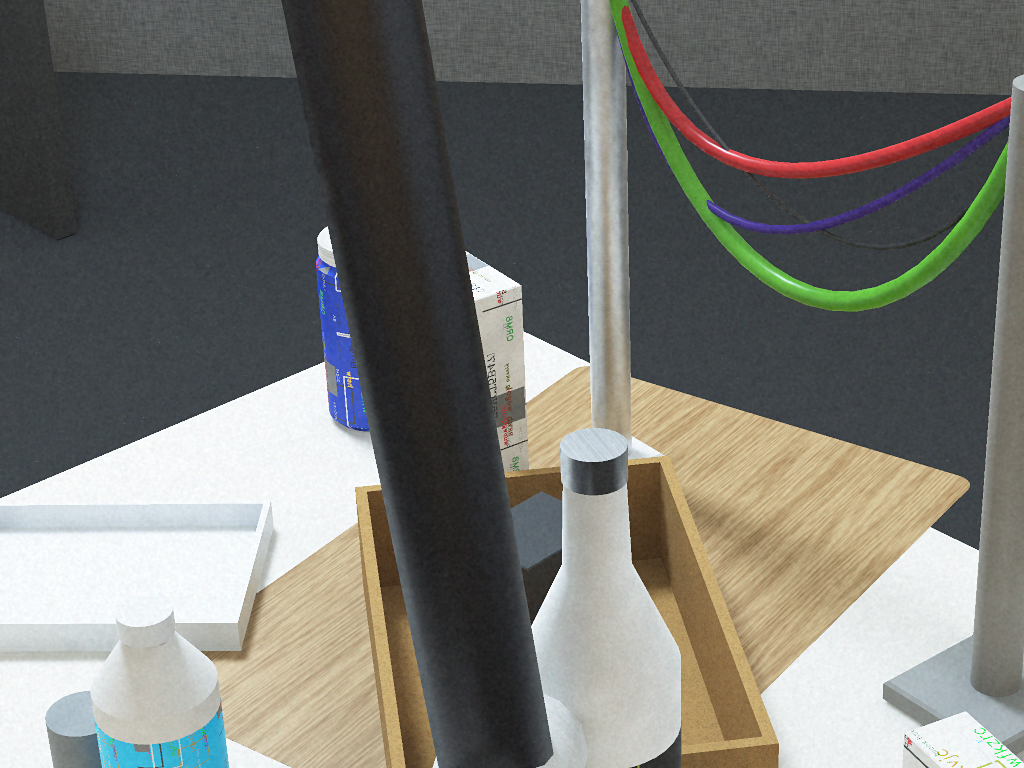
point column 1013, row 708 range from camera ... 127.5 cm
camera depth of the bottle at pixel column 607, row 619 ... 100.6 cm
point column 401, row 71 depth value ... 81.7 cm
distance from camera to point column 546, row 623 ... 102.1 cm
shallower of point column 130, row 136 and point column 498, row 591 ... point column 498, row 591
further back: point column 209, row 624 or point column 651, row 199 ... point column 651, row 199
